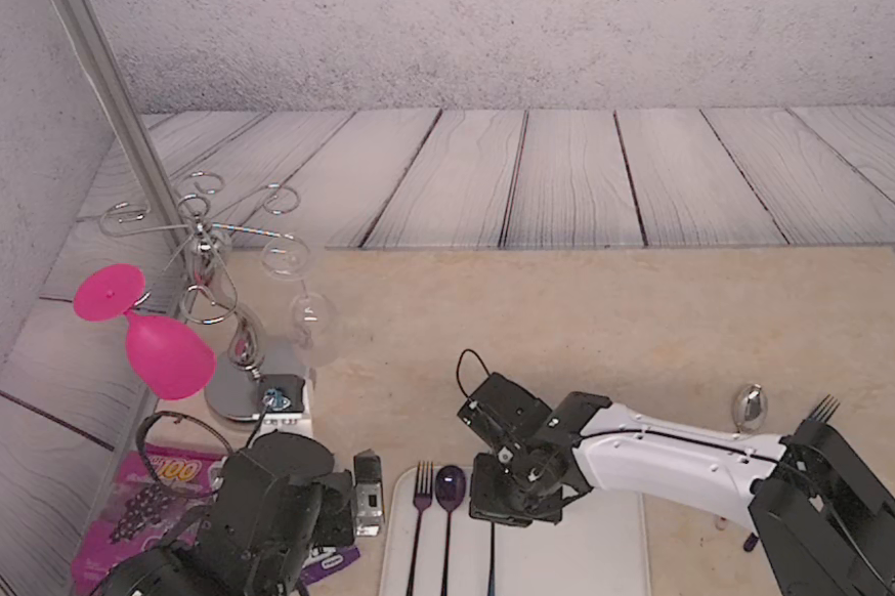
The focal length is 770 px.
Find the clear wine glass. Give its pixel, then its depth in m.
(318, 332), 0.957 m
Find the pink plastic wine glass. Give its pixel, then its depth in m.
(170, 356), 0.878 m
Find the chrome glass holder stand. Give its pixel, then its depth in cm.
(214, 251), 83.7 cm
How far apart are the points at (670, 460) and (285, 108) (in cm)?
76.2
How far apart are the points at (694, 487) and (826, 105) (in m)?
0.71
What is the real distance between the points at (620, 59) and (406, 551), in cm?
68.0
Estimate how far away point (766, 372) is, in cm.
108.8
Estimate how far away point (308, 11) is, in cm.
97.5
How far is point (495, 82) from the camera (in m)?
1.05
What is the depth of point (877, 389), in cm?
106.7
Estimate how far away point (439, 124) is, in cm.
109.7
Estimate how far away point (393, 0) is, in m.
0.96
